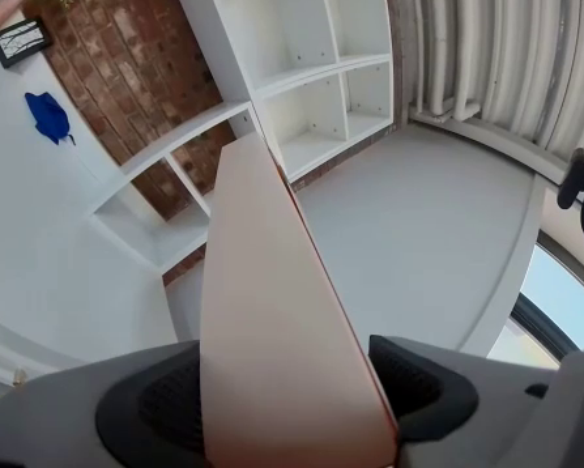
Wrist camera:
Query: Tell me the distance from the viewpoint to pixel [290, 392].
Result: 6.2 cm
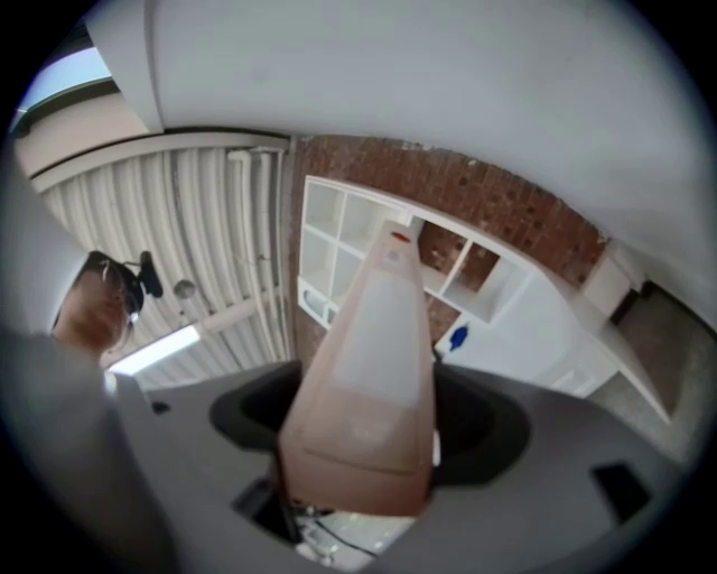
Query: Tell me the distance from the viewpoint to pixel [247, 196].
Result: 109.4 cm
